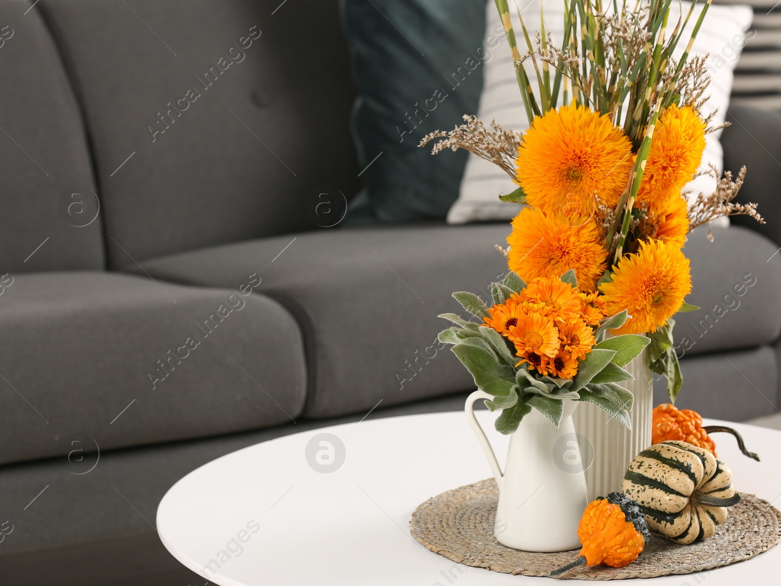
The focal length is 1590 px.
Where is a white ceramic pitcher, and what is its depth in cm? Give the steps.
Position in the image: (537, 482)
Opposite edges: (525, 417), (551, 551)
Span in the image = √((551 - 525)² + (551 - 417)²) = 136 px
Actual span ≈ 13.2 cm
Distance = focal length · actual span / span in the image = 1590 · 13.2 / 136 = 154.3 cm
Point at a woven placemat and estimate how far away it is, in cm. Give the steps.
Position in the image: (661, 556)
Opposite edges: (411, 529), (774, 544)
Span in the image = √((774 - 411)² + (544 - 529)²) = 363 px
Actual span ≈ 35.5 cm
Distance = focal length · actual span / span in the image = 1590 · 35.5 / 363 = 155.5 cm
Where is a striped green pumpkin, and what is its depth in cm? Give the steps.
Position in the image: (681, 490)
Opposite edges: (631, 462), (727, 516)
Span in the image = √((727 - 631)² + (516 - 462)²) = 110 px
Actual span ≈ 10.6 cm
Distance = focal length · actual span / span in the image = 1590 · 10.6 / 110 = 153.2 cm
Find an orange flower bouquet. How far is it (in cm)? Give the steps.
Position in the image: (544, 348)
Opposite edges: (441, 317), (627, 372)
Span in the image = √((627 - 441)² + (372 - 317)²) = 194 px
Actual span ≈ 18.1 cm
Distance = focal length · actual span / span in the image = 1590 · 18.1 / 194 = 148.3 cm
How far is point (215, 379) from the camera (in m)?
2.31
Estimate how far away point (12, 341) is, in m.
2.18
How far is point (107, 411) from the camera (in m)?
2.23
